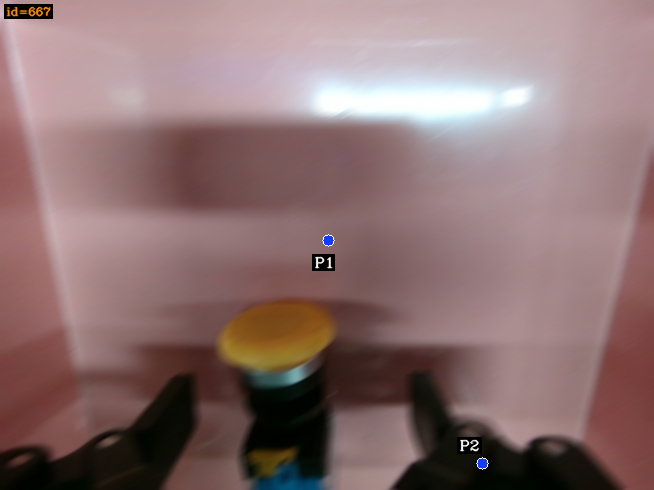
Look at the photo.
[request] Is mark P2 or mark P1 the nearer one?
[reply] mark P2
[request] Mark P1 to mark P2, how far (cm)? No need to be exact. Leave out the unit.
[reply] 9
